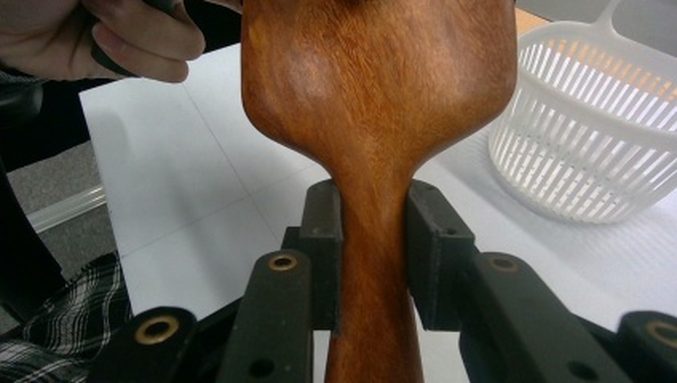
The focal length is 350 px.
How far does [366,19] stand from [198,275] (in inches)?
8.82

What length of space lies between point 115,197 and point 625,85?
42.5cm

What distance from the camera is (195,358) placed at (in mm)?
60

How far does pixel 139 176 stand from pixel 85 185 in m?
1.150

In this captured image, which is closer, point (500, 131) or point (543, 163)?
point (543, 163)

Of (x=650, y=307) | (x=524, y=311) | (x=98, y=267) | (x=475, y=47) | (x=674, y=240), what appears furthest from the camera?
(x=98, y=267)

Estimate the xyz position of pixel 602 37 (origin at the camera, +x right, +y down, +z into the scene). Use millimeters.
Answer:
(200, -116, 260)

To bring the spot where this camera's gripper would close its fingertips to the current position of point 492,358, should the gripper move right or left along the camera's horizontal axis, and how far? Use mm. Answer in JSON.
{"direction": "right", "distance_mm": 17}

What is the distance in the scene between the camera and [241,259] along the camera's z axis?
25.6 cm

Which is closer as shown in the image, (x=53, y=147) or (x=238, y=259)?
(x=238, y=259)

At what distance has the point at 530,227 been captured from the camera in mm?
261

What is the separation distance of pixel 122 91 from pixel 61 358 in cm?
28.3

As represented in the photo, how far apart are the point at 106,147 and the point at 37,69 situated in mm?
179

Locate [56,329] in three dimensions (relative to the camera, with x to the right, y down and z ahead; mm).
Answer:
(-245, 121, 301)

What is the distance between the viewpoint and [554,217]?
0.262m

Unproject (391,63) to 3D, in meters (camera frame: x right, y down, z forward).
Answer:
(0.013, -0.030, 0.082)

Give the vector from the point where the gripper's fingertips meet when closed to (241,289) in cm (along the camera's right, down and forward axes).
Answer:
(-7.6, 6.2, 12.9)

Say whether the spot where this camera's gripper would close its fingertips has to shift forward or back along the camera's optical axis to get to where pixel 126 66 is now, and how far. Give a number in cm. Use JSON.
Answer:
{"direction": "forward", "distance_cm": 6.3}

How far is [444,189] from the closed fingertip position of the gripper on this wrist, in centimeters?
19.3

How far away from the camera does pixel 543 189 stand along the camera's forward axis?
25.3 cm

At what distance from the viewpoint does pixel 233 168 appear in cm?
31.5

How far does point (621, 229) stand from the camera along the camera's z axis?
10.07 inches

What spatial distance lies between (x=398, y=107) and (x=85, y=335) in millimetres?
339

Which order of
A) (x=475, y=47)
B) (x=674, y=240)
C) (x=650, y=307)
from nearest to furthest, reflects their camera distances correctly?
(x=475, y=47) → (x=650, y=307) → (x=674, y=240)

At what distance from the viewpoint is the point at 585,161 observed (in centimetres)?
21.8

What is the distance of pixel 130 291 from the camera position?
24.4cm

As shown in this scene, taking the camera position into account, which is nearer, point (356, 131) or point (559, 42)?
point (356, 131)
